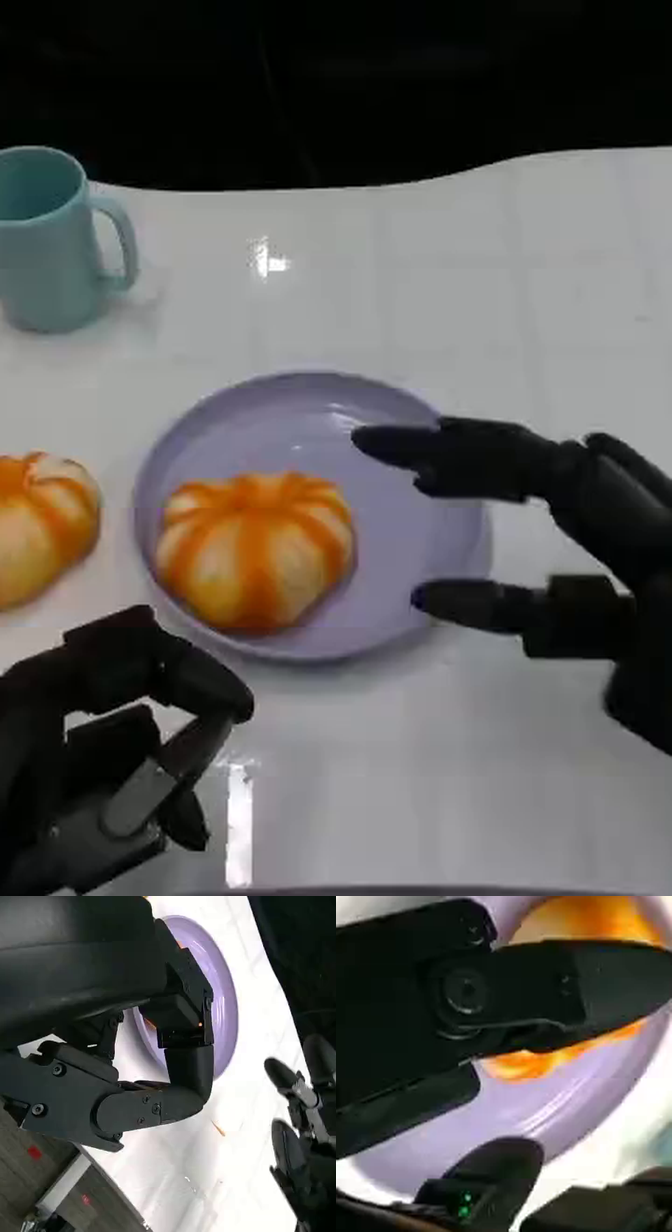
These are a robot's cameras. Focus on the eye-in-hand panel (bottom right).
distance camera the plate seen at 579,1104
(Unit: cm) 37.7 centimetres.
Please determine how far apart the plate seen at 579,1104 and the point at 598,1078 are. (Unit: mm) 19 millimetres.
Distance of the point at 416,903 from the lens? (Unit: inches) 10.1 inches.
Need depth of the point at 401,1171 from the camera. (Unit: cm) 32.2 centimetres.
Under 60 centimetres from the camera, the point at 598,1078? Yes.
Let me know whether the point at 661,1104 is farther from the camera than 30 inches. No.
